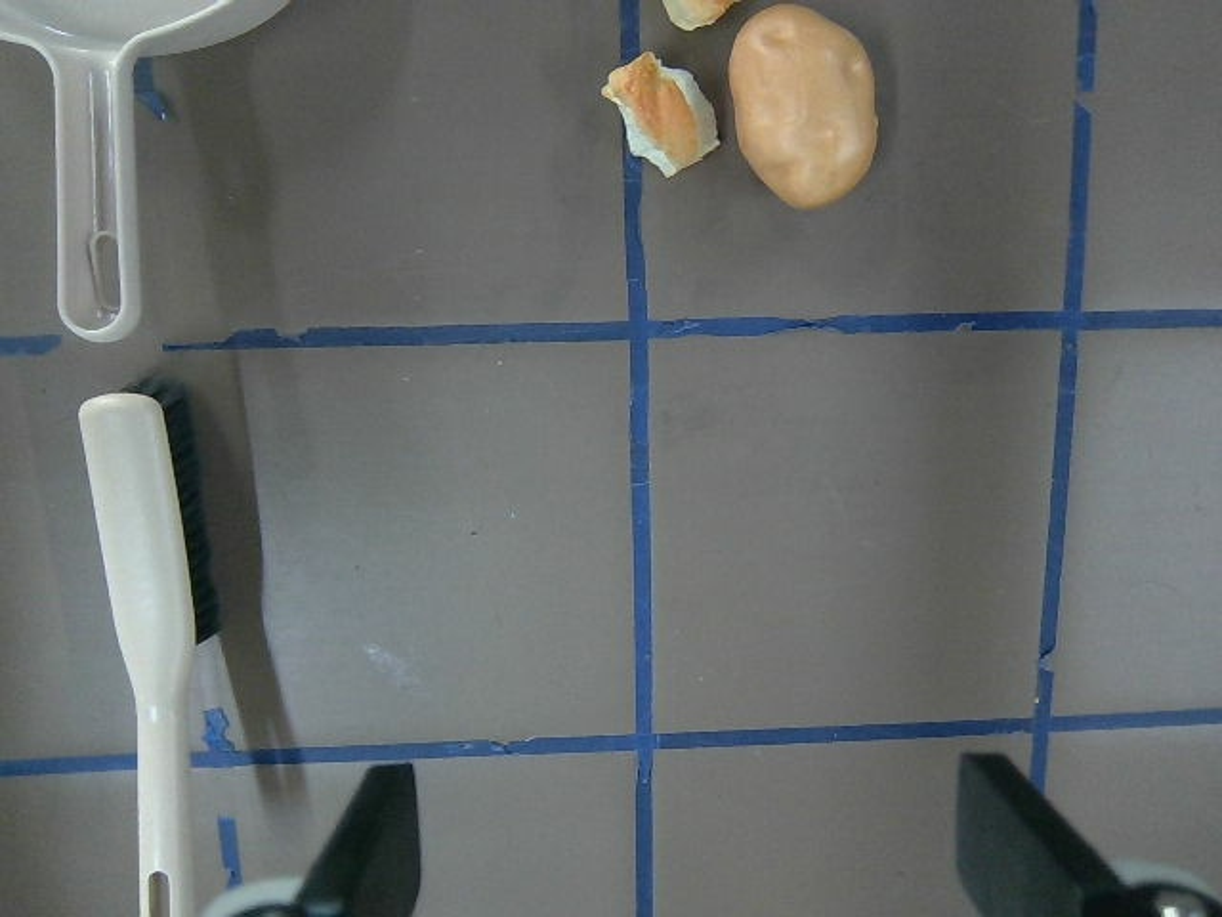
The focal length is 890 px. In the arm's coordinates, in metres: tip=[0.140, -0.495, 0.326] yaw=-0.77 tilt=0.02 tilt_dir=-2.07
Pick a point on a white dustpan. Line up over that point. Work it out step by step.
White dustpan: at (90, 42)
Spot straight below the gripper: (634, 485)
Gap right in the picture ≈ -0.247 m
Gap up in the picture ≈ 0.220 m
Picture right, in the arm's axes = (cos(yaw), sin(yaw)) = (cos(-0.77), sin(-0.77)) = (0.718, -0.696)
Picture up, in the arm's axes = (-sin(yaw), cos(yaw)) = (0.696, 0.718)
Move = gap right * picture right + gap up * picture up = -0.247 * (0.718, -0.696) + 0.220 * (0.696, 0.718) = (-0.024, 0.330) m
New position = tip + move = (0.140, -0.495) + (-0.024, 0.330) = (0.116, -0.165) m
Length of the move = sqrt((-0.024)^2 + 0.330^2) = 0.331 m
Already lined up (within 0.02 m)? 0.331 >= 0.02, so no
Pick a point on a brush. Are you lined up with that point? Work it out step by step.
Brush: at (138, 438)
Spot straight below the gripper: (634, 485)
Gap right in the picture ≈ -0.236 m
Gap up in the picture ≈ 0.038 m
Picture right, in the arm's axes = (cos(yaw), sin(yaw)) = (cos(-0.77), sin(-0.77)) = (0.718, -0.696)
Picture up, in the arm's axes = (-sin(yaw), cos(yaw)) = (0.696, 0.718)
Move = gap right * picture right + gap up * picture up = -0.236 * (0.718, -0.696) + 0.038 * (0.696, 0.718) = (-0.143, 0.192) m
New position = tip + move = (0.140, -0.495) + (-0.143, 0.192) = (-0.003, -0.303) m
Length of the move = sqrt((-0.143)^2 + 0.192^2) = 0.239 m
Lined up (within 0.02 m)? 0.239 >= 0.02, so no
